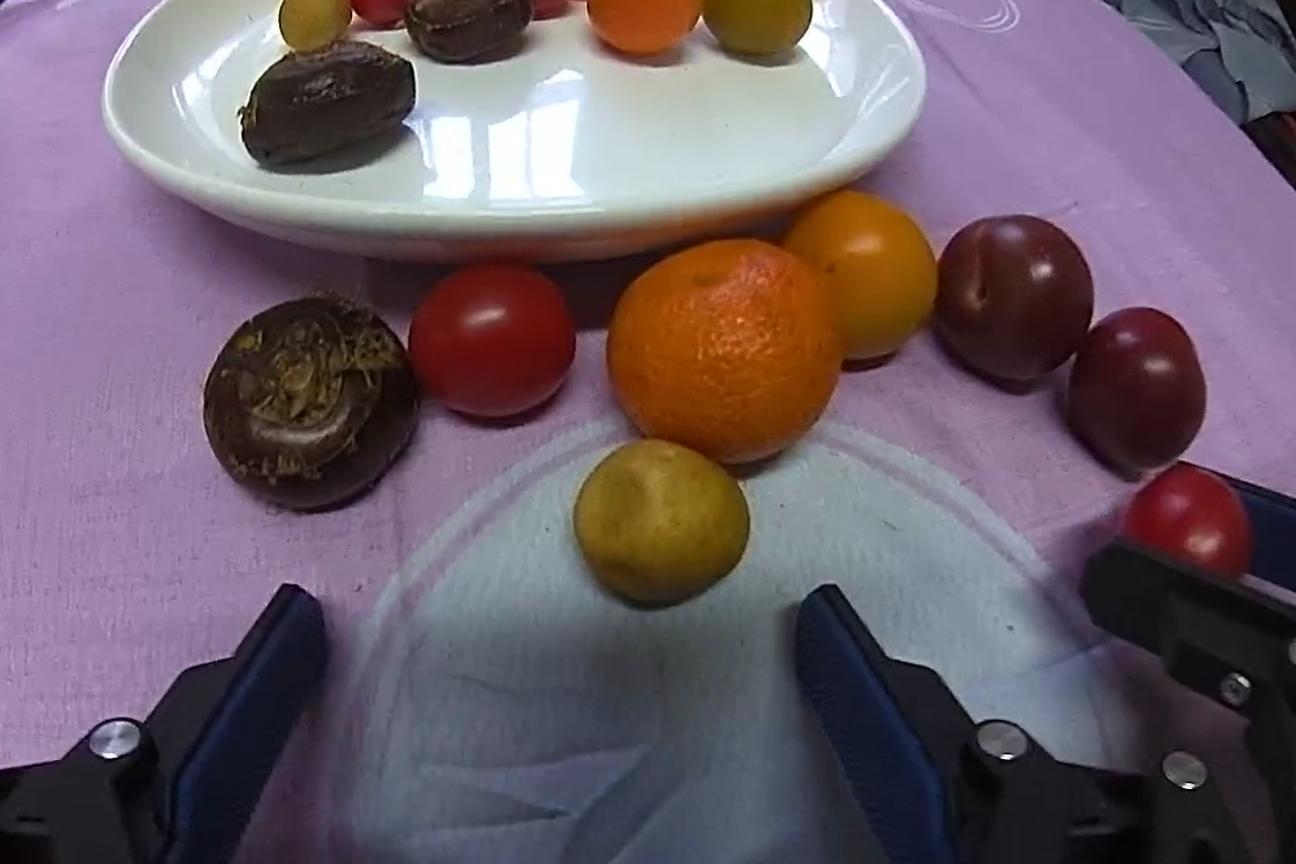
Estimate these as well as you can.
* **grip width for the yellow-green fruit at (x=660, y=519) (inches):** 1.1
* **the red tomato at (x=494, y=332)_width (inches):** 1.2
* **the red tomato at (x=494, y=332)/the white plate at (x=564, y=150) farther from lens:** white plate
